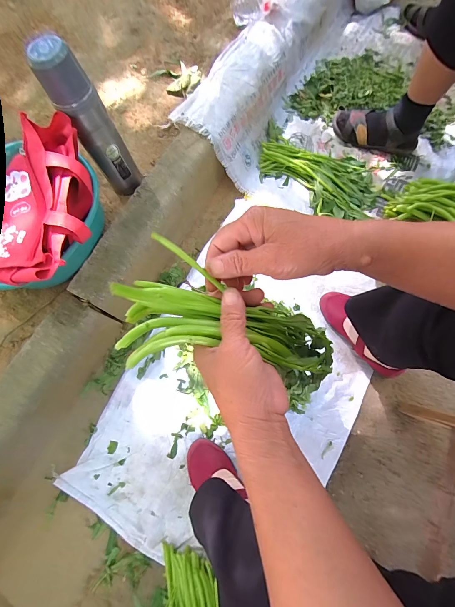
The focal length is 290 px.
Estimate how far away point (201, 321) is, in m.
0.255
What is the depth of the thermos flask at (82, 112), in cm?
54.3
